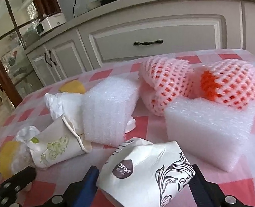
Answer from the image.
What's the length of the vector from the crushed black-print paper cup at (147, 172) to the white foam block at (209, 128)? 66 mm.
Find the distance between the crushed black-print paper cup at (147, 172) and the camera. 92 mm.
Estimate the distance between the camera and the surface at (85, 125). 184 mm.
Could you work out the distance between the surface at (87, 22) and the surface at (85, 125)? 682 mm.
In the actual world, the surface at (14, 161) is how far from the surface at (172, 97)? 211 mm.
